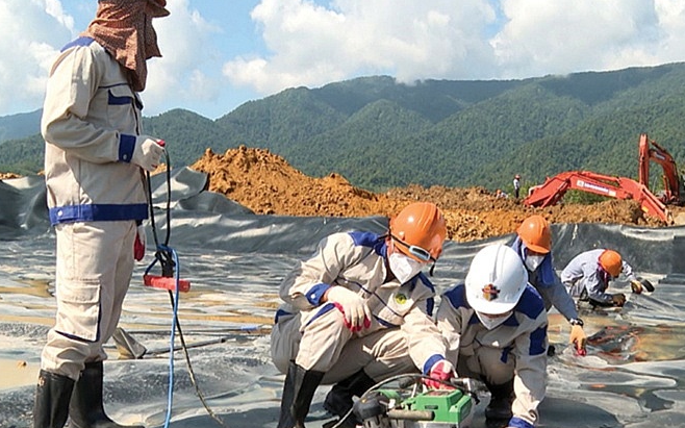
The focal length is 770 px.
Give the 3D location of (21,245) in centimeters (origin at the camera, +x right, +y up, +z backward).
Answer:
(-473, -46, -1145)

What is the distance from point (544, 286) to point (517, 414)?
2007 mm

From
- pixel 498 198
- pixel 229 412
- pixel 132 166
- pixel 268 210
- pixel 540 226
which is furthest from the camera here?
pixel 498 198

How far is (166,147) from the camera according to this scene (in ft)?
9.37

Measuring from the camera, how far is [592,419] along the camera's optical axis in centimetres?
340

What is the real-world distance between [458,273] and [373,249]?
681cm

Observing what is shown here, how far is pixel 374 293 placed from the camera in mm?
3199

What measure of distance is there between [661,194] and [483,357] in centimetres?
1737

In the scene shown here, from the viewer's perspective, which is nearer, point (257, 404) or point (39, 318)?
point (257, 404)

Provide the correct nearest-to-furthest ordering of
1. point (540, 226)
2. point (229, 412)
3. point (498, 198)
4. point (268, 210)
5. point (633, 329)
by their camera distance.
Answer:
point (229, 412)
point (540, 226)
point (633, 329)
point (268, 210)
point (498, 198)

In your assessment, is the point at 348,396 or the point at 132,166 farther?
the point at 348,396

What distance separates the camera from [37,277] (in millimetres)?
8126

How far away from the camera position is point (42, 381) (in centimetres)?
271

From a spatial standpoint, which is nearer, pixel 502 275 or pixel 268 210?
pixel 502 275

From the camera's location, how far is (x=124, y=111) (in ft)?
9.62

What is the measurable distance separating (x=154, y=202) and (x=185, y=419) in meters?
11.2

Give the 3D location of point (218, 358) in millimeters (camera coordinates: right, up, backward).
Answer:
(-681, -792, -4234)

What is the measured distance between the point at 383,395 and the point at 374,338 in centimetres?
42

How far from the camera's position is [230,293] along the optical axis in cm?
782

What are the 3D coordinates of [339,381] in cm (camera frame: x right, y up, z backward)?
(-1, -74, -342)

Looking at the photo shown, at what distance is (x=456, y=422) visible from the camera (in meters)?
2.60

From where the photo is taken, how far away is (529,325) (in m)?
3.21

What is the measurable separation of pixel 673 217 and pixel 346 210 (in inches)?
296
